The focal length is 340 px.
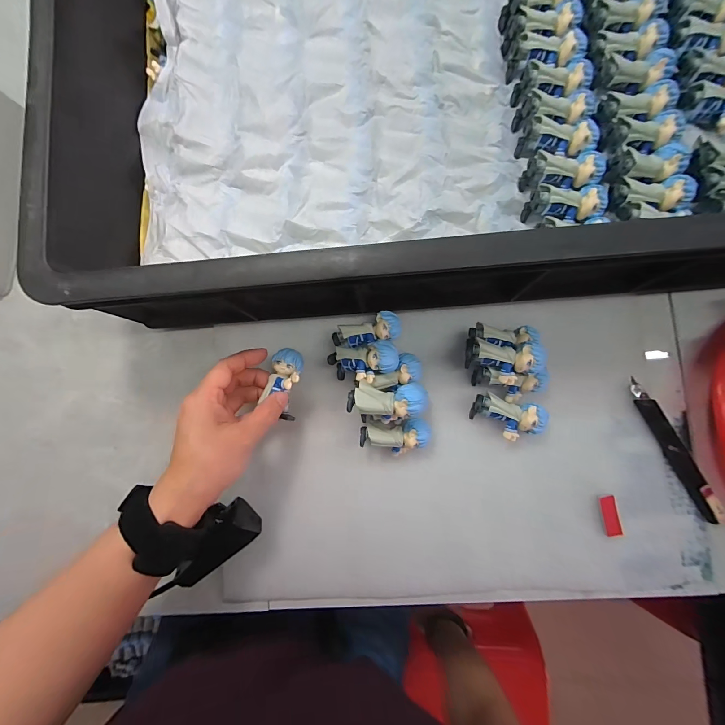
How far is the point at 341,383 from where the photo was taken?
0.325m

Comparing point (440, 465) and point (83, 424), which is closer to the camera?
point (440, 465)

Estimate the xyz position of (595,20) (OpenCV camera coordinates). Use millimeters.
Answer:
(196, -288, 285)

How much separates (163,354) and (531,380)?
1.181 ft

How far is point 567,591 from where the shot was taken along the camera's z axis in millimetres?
303

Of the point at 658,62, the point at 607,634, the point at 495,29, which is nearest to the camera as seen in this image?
the point at 658,62

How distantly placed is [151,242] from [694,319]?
19.90 inches

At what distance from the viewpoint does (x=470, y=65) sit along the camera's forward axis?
0.312 m

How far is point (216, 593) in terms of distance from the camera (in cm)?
32.1

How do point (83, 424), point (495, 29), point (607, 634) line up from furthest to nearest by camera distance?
point (607, 634) > point (83, 424) > point (495, 29)

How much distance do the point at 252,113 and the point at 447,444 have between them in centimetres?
36.4

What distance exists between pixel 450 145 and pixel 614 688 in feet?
4.799

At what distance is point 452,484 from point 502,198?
26.2cm

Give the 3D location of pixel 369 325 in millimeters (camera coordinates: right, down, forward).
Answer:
(7, -34, 309)

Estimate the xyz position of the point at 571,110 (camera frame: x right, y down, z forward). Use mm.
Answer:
(175, -211, 283)

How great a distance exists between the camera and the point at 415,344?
33.0cm

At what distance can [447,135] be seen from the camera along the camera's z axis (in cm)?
30.5

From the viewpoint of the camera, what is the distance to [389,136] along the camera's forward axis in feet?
1.009

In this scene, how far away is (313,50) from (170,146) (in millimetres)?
164

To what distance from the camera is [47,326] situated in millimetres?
359

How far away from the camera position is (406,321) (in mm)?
333

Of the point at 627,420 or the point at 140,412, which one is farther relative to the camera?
the point at 140,412

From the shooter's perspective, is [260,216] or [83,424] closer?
[260,216]
